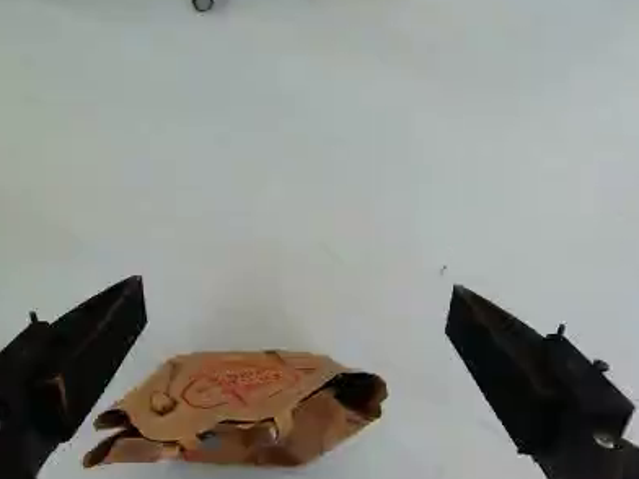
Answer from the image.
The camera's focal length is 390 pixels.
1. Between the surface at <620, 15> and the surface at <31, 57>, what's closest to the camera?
surface at <31, 57>
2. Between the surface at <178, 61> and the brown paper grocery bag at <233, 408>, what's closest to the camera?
brown paper grocery bag at <233, 408>
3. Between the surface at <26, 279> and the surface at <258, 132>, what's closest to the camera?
surface at <26, 279>
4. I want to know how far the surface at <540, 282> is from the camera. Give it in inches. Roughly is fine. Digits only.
37
